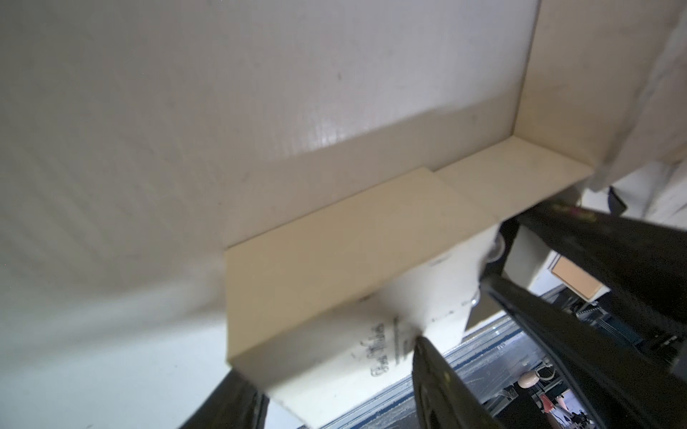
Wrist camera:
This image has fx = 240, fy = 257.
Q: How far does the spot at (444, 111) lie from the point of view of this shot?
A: ~8.1 cm
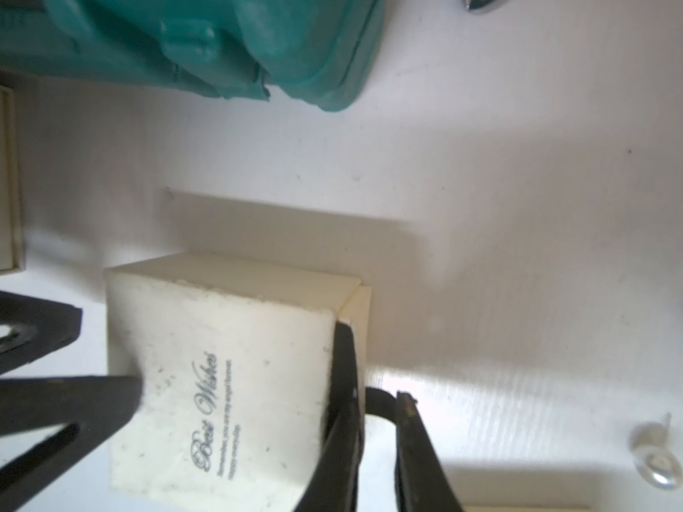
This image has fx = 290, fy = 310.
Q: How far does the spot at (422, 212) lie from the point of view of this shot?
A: ~10.3 cm
